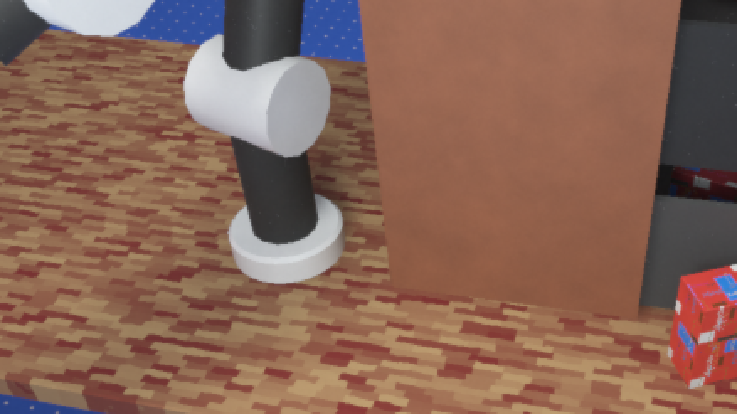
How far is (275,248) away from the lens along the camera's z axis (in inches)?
37.47

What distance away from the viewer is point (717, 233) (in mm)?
794

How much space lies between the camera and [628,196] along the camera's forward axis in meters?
0.78

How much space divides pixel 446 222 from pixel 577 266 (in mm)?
130

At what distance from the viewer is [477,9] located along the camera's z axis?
71.9 centimetres

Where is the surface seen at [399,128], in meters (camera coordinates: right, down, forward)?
(0.028, -0.068, 0.812)

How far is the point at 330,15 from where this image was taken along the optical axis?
2881 mm

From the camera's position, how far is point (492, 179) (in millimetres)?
816

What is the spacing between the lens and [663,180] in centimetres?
101.5

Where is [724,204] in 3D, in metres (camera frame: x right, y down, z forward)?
(0.309, -0.003, 0.779)

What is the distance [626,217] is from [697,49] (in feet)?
0.55

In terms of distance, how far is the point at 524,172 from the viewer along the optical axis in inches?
31.53

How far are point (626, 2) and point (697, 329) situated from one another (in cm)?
27.9

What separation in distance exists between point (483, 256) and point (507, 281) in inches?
1.46

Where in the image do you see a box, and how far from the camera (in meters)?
[732, 320], 0.750 meters
